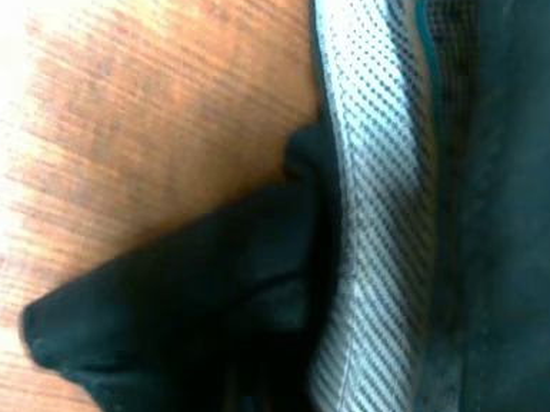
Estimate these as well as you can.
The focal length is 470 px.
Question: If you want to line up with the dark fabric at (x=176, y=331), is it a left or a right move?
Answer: left

